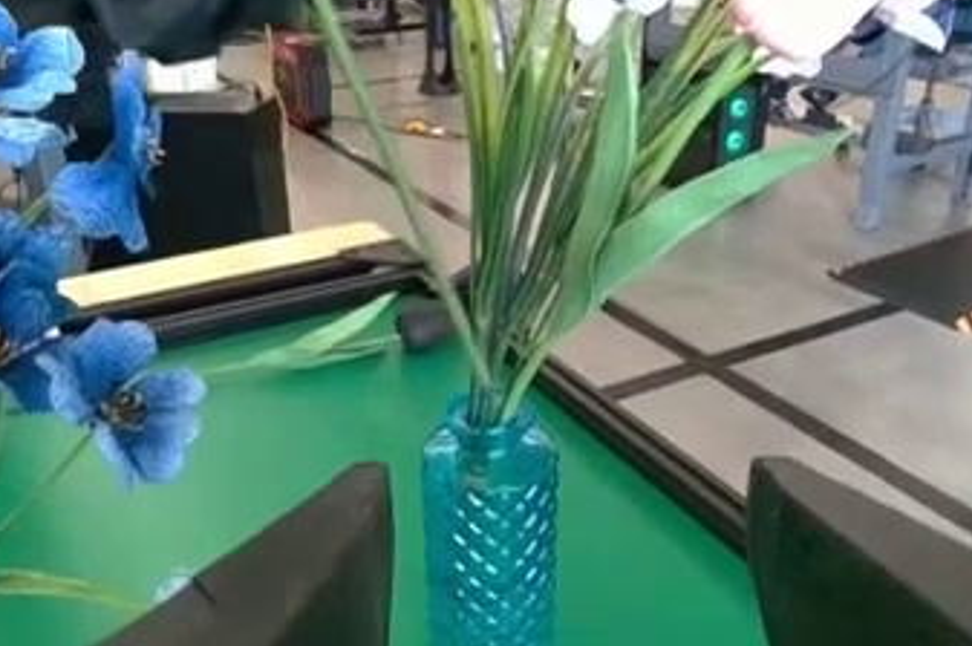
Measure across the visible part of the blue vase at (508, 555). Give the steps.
True size: about 5.1 cm
Endpoints: (428, 555), (555, 555)
Apparent size = 555 - 428 = 127 px
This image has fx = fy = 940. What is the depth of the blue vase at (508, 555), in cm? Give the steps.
Distance from the camera = focal length * true size / apparent size = 940 * 5.1 / 127 = 37.7 cm
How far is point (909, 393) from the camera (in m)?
2.244
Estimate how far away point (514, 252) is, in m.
0.311
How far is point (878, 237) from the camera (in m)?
3.125
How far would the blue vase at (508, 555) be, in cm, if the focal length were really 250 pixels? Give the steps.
Distance from the camera = focal length * true size / apparent size = 250 * 5.1 / 127 = 10.0 cm
